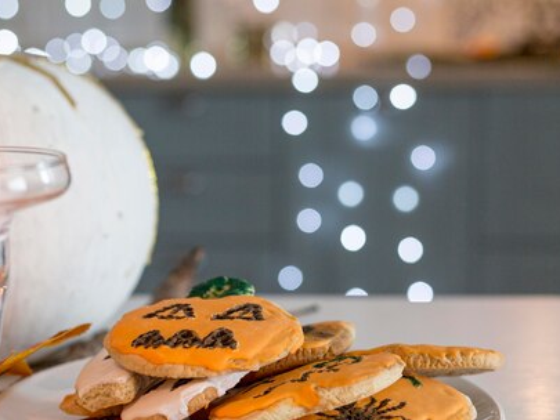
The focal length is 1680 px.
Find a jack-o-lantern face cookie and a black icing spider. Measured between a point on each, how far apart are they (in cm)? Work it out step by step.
Jack-o-lantern face cookie: pixel (203, 336), depth ~ 72.3 cm
Black icing spider: pixel (360, 417), depth ~ 71.5 cm
Difference in the image plane ~ 7.5 cm
Depth difference = 72.3 - 71.5 = 0.8 cm
Total distance = sqrt(difference in the image plane**2 + depth difference**2) = sqrt(7.5**2 + 0.8**2) = 7.5 cm
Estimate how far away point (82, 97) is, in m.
0.963
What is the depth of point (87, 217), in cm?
92.4
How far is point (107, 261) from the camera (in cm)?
94.7
